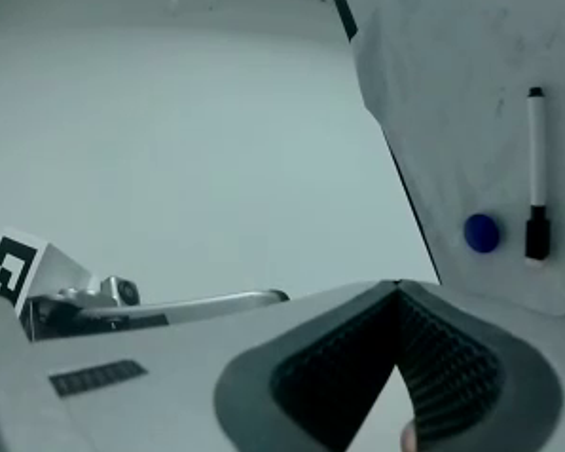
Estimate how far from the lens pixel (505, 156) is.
14.4 centimeters.
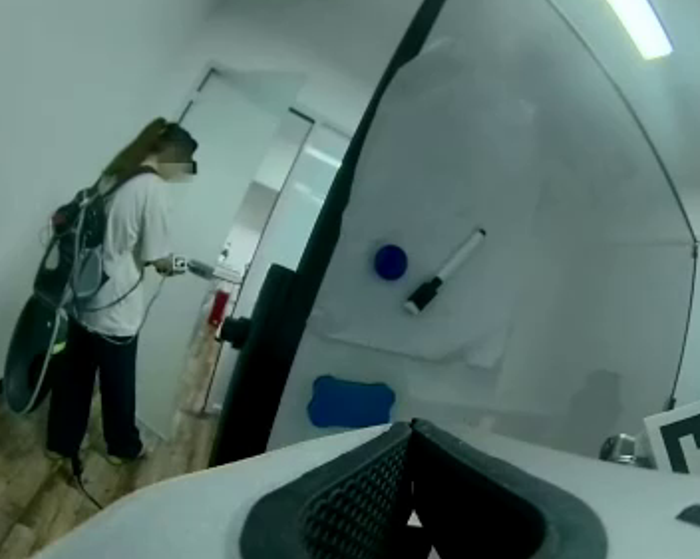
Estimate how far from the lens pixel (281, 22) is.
211.3 centimeters.
